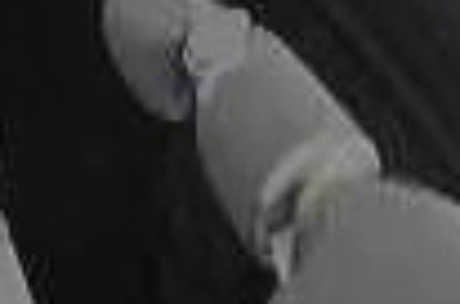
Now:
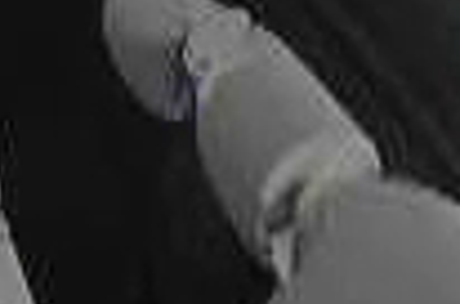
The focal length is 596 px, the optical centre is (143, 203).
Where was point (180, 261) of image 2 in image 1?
[181, 258]
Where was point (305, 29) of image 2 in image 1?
[308, 26]
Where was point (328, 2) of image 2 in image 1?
[331, 0]
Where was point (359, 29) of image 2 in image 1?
[362, 27]
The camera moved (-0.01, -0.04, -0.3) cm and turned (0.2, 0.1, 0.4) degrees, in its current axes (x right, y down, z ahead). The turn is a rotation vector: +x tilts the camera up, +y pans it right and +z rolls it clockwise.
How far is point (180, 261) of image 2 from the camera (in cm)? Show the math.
Match in image 1: (181, 258)
Lens distortion: too large to triangulate
Depth by eye ≈ 66.8 cm
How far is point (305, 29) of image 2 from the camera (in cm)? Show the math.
Match in image 1: (308, 26)
Lens distortion: too large to triangulate
Depth by eye ≈ 94.5 cm
